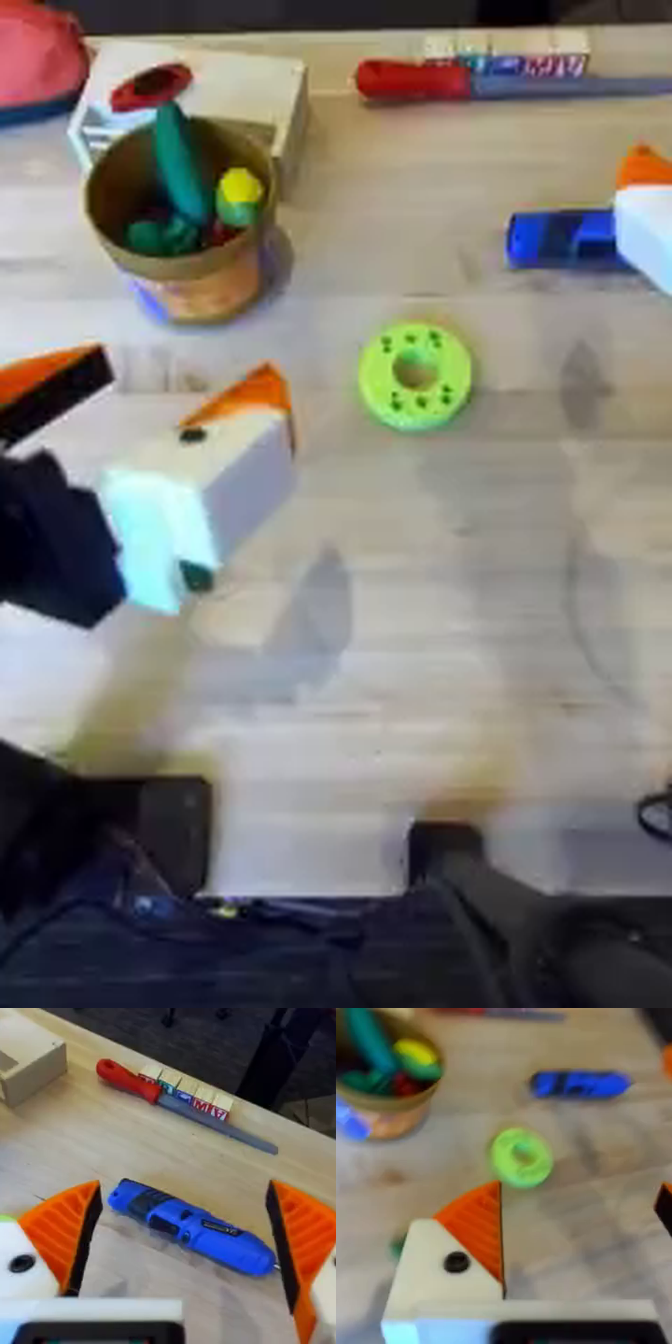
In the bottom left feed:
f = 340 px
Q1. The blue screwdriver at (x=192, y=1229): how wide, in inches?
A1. About 1.9 inches

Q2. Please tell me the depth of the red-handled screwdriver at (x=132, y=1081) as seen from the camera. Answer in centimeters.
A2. About 51.5 centimeters

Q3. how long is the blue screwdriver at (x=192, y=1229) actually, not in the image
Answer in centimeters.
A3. About 20.2 centimeters

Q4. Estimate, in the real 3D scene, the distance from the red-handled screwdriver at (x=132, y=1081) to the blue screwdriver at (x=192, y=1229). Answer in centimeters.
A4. About 25.7 centimeters

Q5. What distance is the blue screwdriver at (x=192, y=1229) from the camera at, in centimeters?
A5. About 38.1 centimeters

